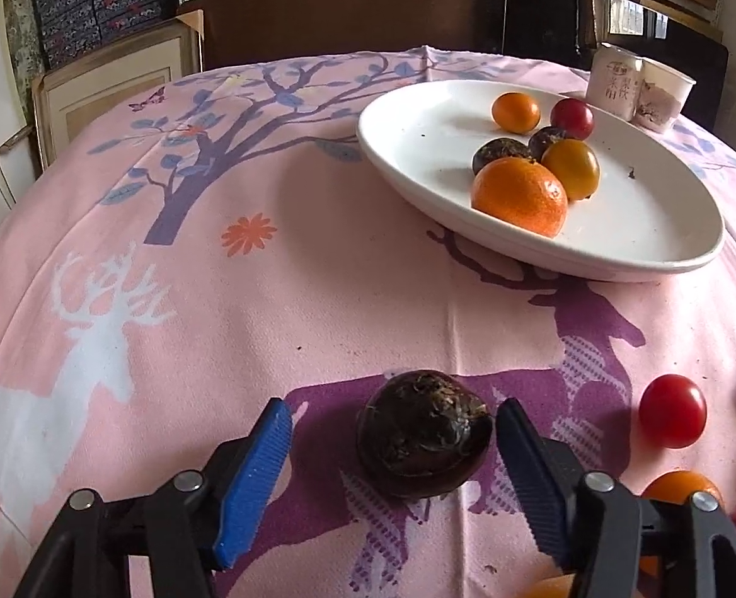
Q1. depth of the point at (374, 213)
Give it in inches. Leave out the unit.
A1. 8.4

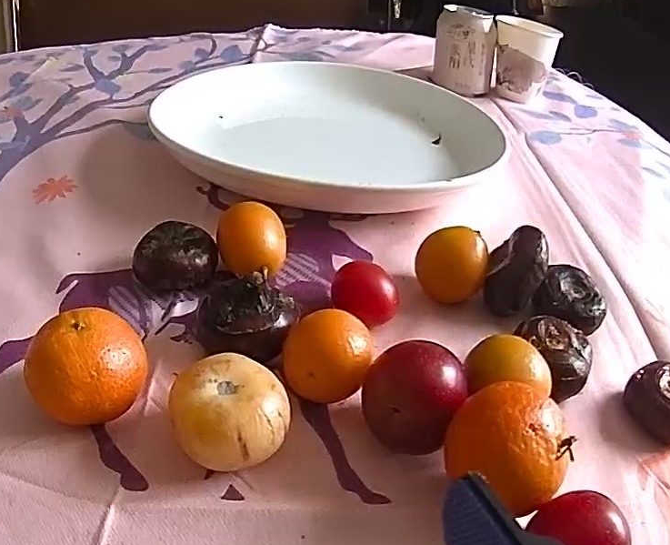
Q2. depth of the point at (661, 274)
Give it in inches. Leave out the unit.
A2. 12.7

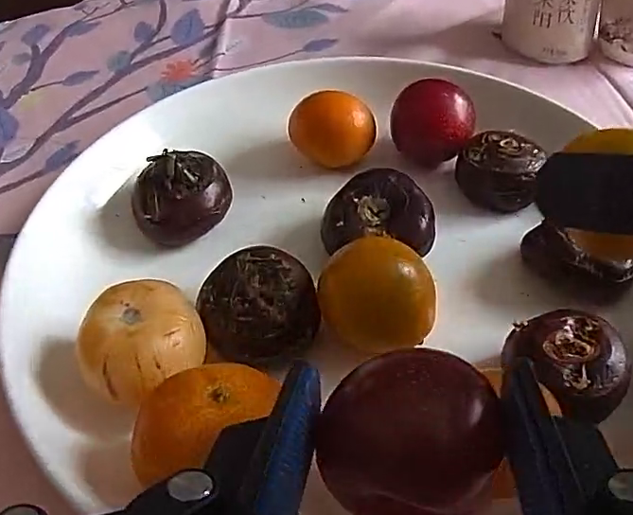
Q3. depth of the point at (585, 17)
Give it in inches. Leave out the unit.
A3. 12.8

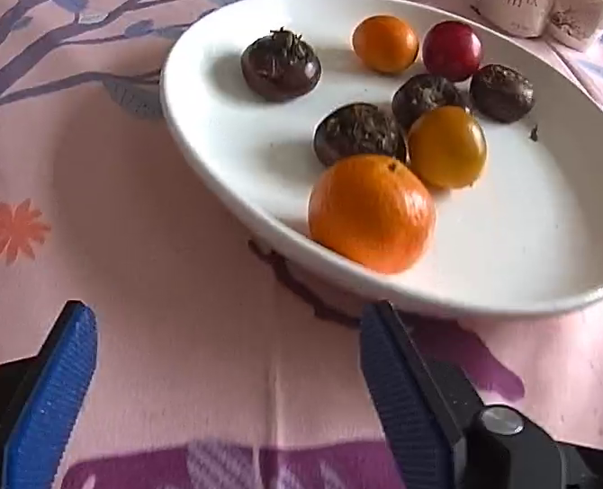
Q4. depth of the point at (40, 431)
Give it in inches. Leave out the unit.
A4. 3.1

